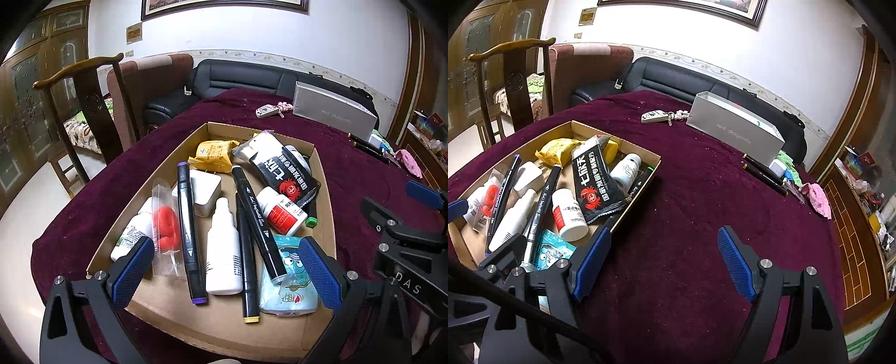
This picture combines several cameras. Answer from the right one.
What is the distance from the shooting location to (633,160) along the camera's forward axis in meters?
0.260

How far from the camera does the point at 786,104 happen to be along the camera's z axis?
1195 mm

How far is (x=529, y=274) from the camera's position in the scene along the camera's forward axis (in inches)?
2.37

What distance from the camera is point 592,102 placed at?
0.446 meters

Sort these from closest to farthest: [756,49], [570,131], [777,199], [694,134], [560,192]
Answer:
[560,192], [570,131], [777,199], [694,134], [756,49]

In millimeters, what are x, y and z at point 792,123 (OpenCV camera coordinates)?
(1148, -545, 1146)

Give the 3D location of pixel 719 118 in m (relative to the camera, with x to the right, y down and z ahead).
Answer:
(0.155, -0.183, 0.436)

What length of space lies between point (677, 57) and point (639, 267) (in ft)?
5.905

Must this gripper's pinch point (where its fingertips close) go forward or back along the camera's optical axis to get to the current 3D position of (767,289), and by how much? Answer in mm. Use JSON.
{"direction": "back", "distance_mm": 76}

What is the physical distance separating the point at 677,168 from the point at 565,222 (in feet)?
0.739

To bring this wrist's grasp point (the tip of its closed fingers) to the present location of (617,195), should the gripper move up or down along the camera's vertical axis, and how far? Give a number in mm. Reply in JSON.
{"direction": "up", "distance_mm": 24}

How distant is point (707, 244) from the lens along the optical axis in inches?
8.86

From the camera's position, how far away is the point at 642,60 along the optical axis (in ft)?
4.375

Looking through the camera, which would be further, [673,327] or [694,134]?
[694,134]

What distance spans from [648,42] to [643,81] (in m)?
0.544

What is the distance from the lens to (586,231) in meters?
0.171

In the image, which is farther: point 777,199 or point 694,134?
point 694,134

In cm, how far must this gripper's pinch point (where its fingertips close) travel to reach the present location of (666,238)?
9.3

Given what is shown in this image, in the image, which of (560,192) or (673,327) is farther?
(560,192)

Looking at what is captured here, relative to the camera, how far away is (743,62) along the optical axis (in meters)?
1.160

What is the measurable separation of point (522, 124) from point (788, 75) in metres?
1.986

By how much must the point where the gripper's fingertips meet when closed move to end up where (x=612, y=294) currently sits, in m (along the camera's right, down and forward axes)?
(-0.053, 0.076, 0.018)

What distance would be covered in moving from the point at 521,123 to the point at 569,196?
70.4 cm

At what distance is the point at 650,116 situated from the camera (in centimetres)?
43.9

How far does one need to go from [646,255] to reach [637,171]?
12.2 centimetres

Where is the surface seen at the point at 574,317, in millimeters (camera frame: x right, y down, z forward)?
(-31, 47, 42)

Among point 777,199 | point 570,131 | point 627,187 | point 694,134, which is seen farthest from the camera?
point 694,134
